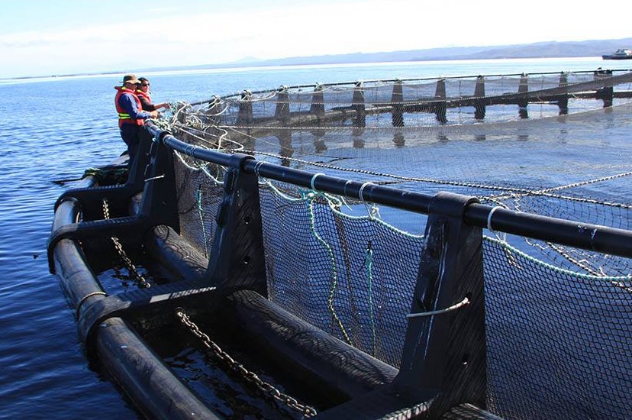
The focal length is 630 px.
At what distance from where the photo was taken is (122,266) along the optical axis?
25.1 ft

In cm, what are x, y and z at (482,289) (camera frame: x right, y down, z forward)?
(85, 41, 321)

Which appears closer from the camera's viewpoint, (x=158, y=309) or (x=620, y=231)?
(x=620, y=231)

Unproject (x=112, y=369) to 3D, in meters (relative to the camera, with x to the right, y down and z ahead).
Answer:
(-1.39, 1.09, 4.27)

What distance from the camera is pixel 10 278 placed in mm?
8555

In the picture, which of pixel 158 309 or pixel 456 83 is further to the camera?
pixel 456 83

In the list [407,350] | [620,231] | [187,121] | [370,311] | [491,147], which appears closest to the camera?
[620,231]

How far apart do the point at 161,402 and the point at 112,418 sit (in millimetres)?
1146

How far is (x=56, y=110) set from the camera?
6062cm

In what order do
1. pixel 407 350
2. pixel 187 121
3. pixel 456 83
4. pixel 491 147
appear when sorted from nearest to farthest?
pixel 407 350
pixel 187 121
pixel 491 147
pixel 456 83

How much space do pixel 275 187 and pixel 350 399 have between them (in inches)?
83.3

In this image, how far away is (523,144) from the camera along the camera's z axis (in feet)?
58.1

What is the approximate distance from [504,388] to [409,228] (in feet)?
16.9

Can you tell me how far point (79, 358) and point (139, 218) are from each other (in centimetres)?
210

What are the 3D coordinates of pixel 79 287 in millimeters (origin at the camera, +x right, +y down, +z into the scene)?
(-2040, 669, 5418)

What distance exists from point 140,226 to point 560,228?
5647 millimetres

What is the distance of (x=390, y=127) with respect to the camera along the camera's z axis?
21.2 meters

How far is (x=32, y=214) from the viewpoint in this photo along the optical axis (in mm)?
13070

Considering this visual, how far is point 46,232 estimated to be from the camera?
1155 cm

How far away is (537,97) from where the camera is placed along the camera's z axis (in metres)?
25.0

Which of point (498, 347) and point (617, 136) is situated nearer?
point (498, 347)

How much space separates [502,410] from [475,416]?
2.77ft

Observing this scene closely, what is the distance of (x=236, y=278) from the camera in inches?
197
